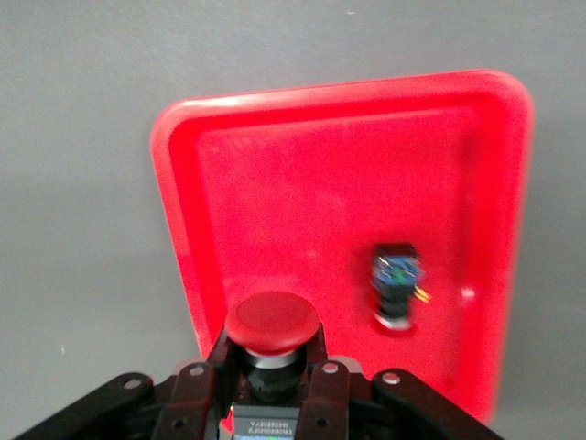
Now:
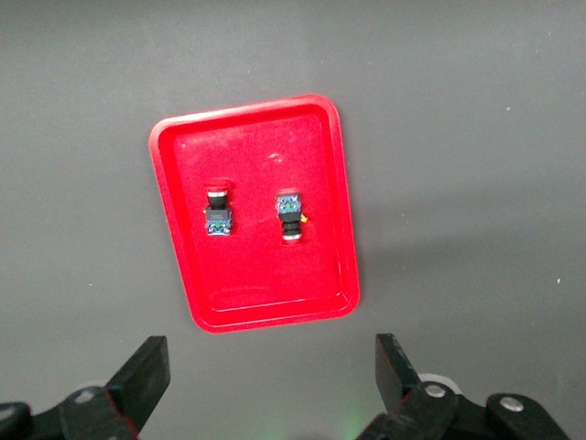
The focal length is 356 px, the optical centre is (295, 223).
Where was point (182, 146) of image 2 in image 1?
[213, 150]
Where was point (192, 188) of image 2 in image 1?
[226, 224]
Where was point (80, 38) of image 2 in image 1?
out of view
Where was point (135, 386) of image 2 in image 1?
on the gripper
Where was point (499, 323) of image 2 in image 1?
out of view
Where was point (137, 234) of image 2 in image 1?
[132, 287]
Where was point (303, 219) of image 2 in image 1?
[419, 295]
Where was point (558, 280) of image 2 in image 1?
out of view
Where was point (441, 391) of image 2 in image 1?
on the gripper
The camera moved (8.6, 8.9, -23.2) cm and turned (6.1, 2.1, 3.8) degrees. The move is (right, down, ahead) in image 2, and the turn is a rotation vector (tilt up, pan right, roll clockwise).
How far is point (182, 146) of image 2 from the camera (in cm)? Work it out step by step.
Match in image 1: (213, 150)
Lens distortion: small
Without the rotation = (213, 150) rotated by (-6.1, -2.1, -3.8) degrees = (197, 194)
Parallax in y = 194 - 146 = 48 px
Pixels from centre = 194 - 223 = -29 px
Depth = (focal length · move down - pixels from centre · move ahead) / parallax = (356 · 8.9 - (-29) · (-23.2)) / 48 = (3168.4 - 672.8) / 48 = 2495.6 / 48 = 52.0 cm
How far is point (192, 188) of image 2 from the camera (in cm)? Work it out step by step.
Match in image 1: (226, 224)
Lens distortion: small
Without the rotation = (226, 224) rotated by (-6.1, -2.1, -3.8) degrees = (213, 267)
Parallax in y = 267 - 188 = 79 px
Pixels from centre = 267 - 223 = 44 px
Depth = (focal length · move down - pixels from centre · move ahead) / parallax = (356 · 8.9 - 44 · (-23.2)) / 79 = (3168.4 - (-1020.8)) / 79 = 4189.2 / 79 = 53.0 cm
